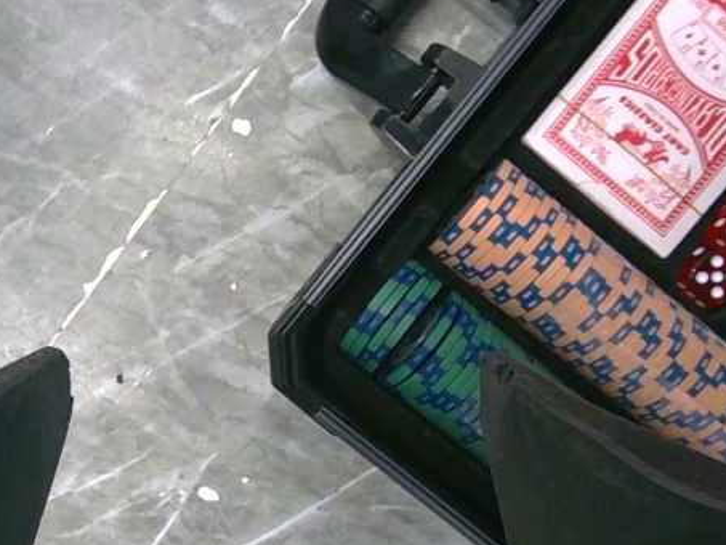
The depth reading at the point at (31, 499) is 4.8 in.
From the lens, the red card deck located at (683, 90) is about 9.7 in away.
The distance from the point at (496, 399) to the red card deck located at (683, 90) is 6.4 in.
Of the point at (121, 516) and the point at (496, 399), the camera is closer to the point at (496, 399).
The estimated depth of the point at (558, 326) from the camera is 9.1 in.
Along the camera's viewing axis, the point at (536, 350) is 9.8 in out.
